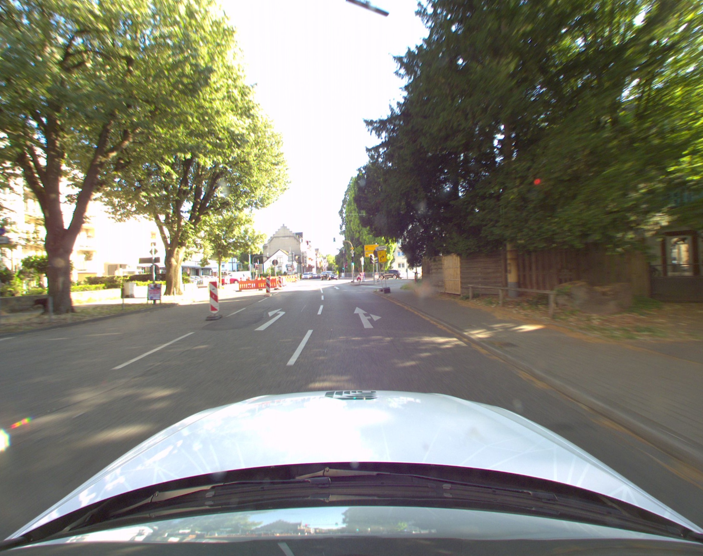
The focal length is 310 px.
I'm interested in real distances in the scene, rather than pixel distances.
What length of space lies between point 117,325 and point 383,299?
34.1 feet

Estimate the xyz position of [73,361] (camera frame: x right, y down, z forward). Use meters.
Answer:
(-4.93, 1.45, 5.47)

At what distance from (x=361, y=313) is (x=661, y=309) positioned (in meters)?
7.67

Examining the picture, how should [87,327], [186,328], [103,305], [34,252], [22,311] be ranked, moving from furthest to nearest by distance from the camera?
[34,252], [103,305], [22,311], [87,327], [186,328]

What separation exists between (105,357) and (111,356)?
0.10 metres

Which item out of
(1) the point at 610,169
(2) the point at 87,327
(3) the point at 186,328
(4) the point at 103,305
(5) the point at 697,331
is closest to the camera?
(5) the point at 697,331

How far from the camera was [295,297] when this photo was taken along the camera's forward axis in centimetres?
1705

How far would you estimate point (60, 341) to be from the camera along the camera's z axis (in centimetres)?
725

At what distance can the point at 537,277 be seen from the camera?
1100 cm

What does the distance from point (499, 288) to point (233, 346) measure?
390 inches

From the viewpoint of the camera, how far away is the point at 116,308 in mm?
13838

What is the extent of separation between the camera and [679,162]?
8531 millimetres

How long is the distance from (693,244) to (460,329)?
16.5 m

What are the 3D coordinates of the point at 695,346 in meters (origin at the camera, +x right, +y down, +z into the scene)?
(5.15, 1.01, 4.78)

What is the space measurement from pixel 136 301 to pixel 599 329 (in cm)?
1995

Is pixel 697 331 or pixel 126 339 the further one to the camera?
pixel 126 339

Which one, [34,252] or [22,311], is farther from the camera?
[34,252]

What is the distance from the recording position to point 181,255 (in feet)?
70.9

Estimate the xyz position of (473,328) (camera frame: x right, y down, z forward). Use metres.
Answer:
(2.75, 1.11, 7.09)

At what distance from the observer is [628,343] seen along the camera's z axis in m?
5.27

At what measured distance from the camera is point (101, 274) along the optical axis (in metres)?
32.8

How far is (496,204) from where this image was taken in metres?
9.44
